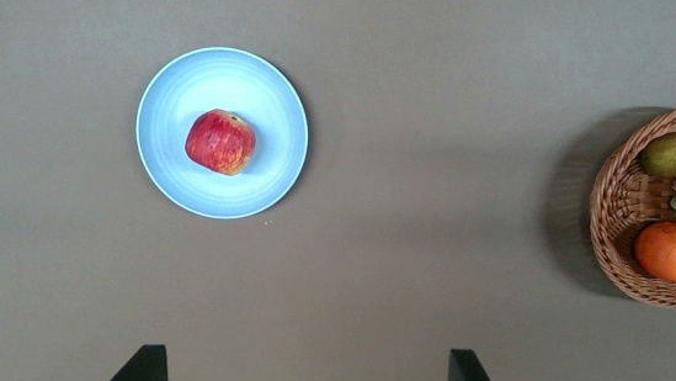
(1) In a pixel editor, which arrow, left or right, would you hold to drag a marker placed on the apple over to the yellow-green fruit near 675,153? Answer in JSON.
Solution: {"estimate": "right"}
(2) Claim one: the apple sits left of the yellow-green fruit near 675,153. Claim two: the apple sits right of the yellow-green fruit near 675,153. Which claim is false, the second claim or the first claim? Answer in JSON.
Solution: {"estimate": "the second claim"}
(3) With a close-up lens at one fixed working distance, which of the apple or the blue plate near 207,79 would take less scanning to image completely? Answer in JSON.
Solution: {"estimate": "the apple"}
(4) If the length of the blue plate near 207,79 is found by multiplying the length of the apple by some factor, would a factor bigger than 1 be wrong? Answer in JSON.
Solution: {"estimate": "no"}
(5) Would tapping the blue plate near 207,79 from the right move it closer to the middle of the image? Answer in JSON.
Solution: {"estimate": "no"}
